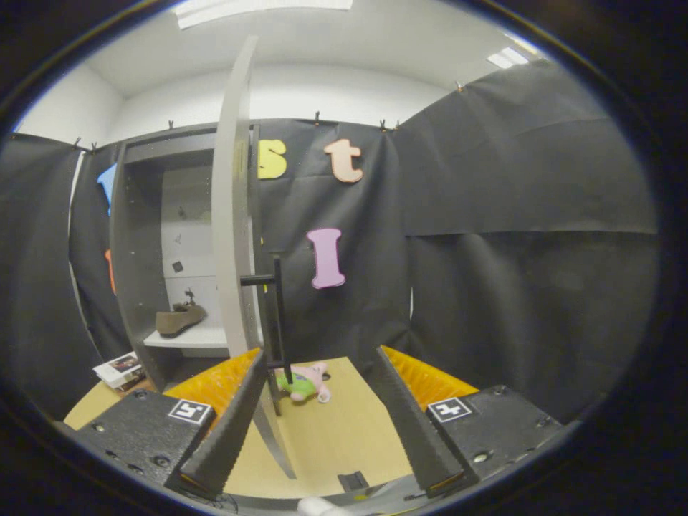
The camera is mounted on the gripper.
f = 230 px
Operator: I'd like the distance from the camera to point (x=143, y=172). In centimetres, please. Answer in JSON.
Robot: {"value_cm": 45.4}
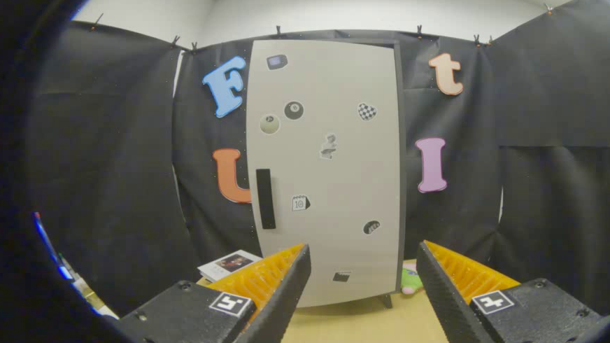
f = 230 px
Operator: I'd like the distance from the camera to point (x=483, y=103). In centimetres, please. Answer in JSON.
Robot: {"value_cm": 87.4}
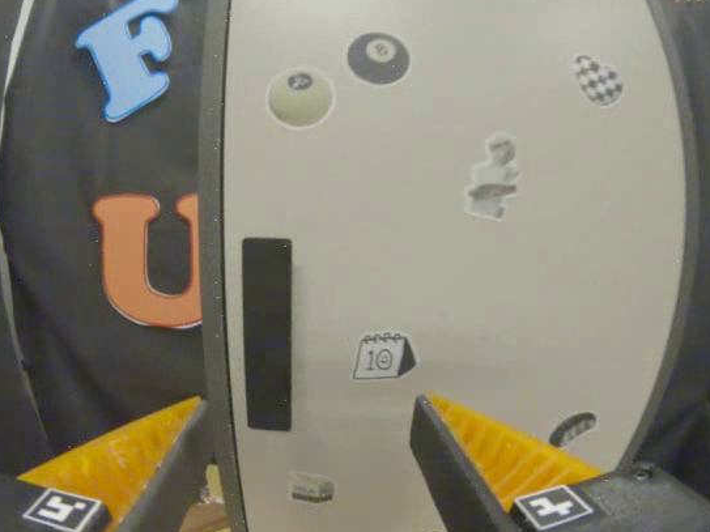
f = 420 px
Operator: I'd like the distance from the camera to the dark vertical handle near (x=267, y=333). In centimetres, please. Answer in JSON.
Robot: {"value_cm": 29.0}
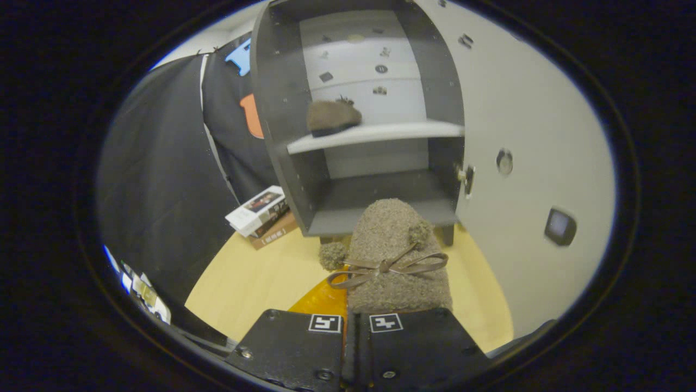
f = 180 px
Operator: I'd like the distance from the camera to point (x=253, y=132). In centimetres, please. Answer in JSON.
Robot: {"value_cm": 70.2}
